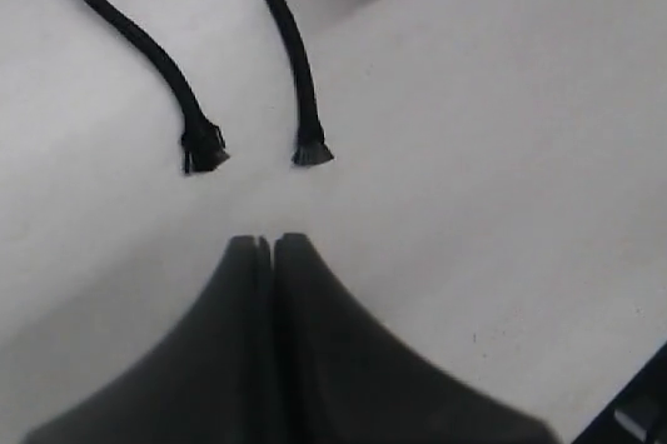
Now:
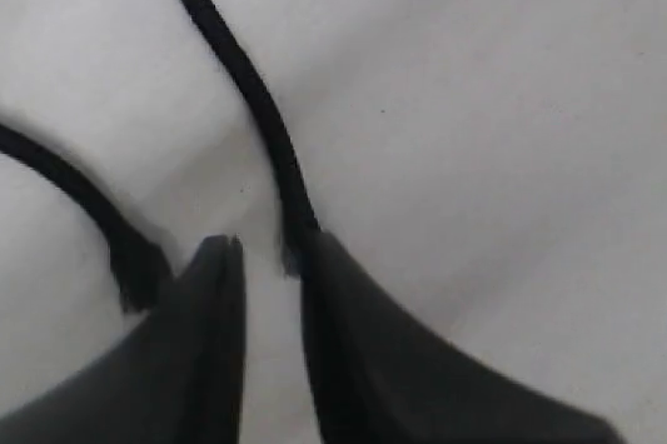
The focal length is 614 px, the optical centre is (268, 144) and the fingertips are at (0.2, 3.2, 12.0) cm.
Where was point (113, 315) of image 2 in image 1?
[177, 176]
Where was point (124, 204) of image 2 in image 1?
[199, 95]
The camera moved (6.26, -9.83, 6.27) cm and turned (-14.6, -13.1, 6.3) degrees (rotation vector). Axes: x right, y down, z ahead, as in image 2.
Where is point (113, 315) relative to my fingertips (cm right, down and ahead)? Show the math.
Match in image 1: (177, 176)
Lens distortion: small
With the camera's turn undone = (177, 176) rotated by (14.6, 13.1, -6.3) degrees = (314, 20)
Parallax in y = 20 - 315 = -295 px
Pixels from centre = 20 - 144 = -124 px
Depth = (focal length × move down - pixels from centre × move ahead) / parallax = (614 × (-9.83) - (-124) × 6.27) / (-295) = (-6035.62 - (-777.48)) / (-295) = -5258.14 / (-295) = 17.8 cm
Right of the camera = (x - centre x) × depth / focal length = (113 - 268) × 17.8 / 614 = -4.5 cm
Down from the camera = (y - centre y) × depth / focal length = (315 - 144) × 17.8 / 614 = 5.0 cm
Offset = (right, down, depth) - fingertips = (-4.5, 5.0, 17.8) - (0.2, 3.2, 12.0) = (-4.7, 1.8, 5.8) cm
Would the fingertips close on that exact spot? no
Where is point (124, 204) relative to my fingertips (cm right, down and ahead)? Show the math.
Match in image 1: (199, 95)
Lens distortion: small
With the camera's turn undone = (199, 95) rotated by (14.6, 13.1, -6.3) degrees = (326, -69)
Parallax in y = -69 - 204 = -273 px
Pixels from centre = -69 - 144 = -213 px
Depth = (focal length × move down - pixels from centre × move ahead) / parallax = (614 × (-9.83) - (-213) × 6.27) / (-273) = (-6035.62 - (-1335.51)) / (-273) = -4700.11 / (-273) = 17.2 cm
Right of the camera = (x - centre x) × depth / focal length = (124 - 268) × 17.2 / 614 = -4.0 cm
Down from the camera = (y - centre y) × depth / focal length = (204 - 144) × 17.2 / 614 = 1.7 cm
Offset = (right, down, depth) - fingertips = (-4.0, 1.7, 17.2) - (0.2, 3.2, 12.0) = (-4.2, -1.5, 5.2) cm
Would the fingertips close on that exact spot? no
